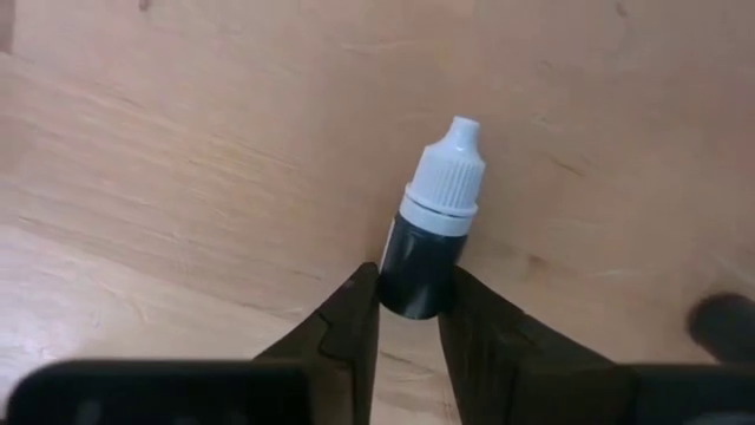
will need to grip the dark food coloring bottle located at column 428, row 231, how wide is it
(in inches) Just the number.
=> 0.7
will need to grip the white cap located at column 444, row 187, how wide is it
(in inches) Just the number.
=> 0.6
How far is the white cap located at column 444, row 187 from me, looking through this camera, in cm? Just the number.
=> 9.0
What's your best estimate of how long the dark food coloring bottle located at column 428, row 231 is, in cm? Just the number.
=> 5.1
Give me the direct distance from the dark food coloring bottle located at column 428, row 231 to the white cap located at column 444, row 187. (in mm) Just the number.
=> 11
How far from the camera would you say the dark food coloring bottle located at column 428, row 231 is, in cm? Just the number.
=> 9.2
